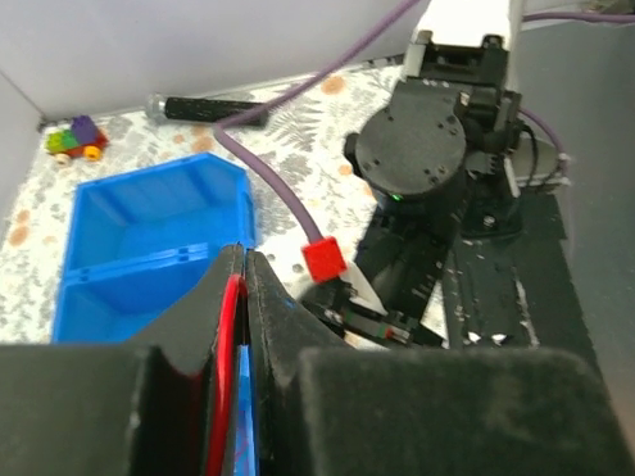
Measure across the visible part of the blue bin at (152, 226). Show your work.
True span: about 25.2 cm
Edges: (64, 272), (253, 224)
Span in the image = sqrt((253 - 64)^2 + (272 - 224)^2) = 195 px
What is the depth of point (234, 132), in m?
0.84
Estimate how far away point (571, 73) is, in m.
0.70
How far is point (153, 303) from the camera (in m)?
0.68
